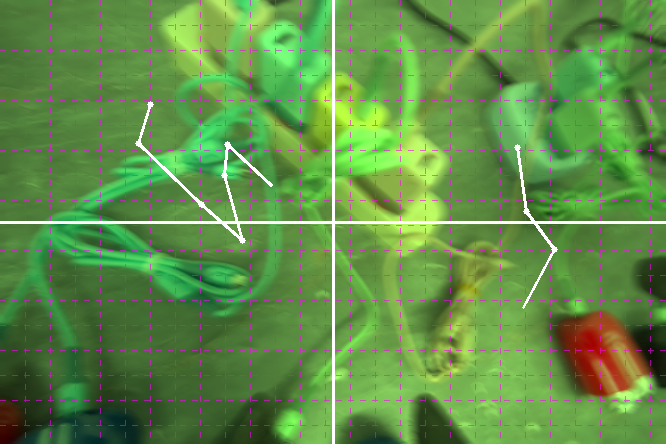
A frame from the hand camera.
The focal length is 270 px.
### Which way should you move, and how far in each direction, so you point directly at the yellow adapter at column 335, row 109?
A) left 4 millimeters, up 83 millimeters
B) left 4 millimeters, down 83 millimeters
A

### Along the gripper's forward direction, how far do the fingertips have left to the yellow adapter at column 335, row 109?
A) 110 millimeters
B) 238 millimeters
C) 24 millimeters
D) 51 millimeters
A

